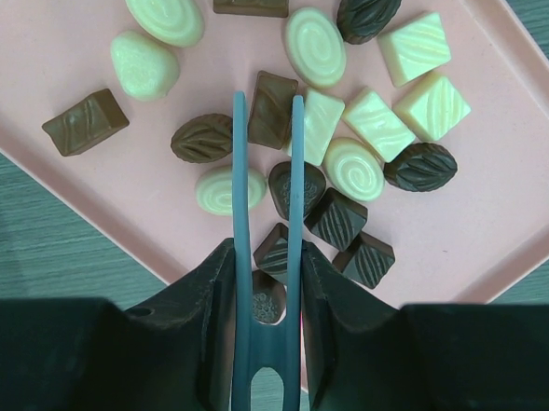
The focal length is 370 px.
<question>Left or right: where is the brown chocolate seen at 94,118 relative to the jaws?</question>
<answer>left</answer>
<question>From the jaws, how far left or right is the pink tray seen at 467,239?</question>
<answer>11.4 centimeters to the right</answer>
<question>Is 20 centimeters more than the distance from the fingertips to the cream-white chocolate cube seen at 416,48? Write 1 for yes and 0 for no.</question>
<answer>1</answer>
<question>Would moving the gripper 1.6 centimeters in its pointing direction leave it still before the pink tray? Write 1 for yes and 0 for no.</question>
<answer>1</answer>
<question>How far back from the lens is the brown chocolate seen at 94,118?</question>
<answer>17.5 centimeters</answer>
